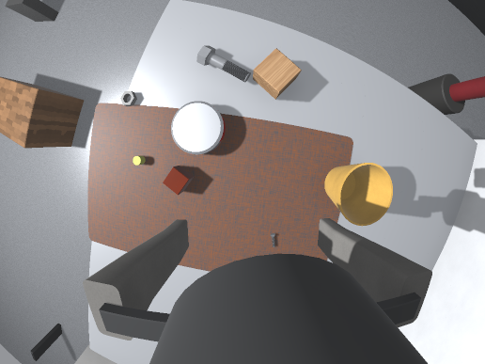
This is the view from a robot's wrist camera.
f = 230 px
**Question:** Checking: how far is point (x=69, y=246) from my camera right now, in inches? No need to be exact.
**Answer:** Around 51 inches

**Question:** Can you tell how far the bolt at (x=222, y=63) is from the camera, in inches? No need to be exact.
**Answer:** Around 13 inches

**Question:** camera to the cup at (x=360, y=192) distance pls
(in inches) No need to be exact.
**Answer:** Around 14 inches

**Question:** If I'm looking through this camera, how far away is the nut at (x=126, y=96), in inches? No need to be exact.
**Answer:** Around 15 inches

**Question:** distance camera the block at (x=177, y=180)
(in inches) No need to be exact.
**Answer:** Around 14 inches

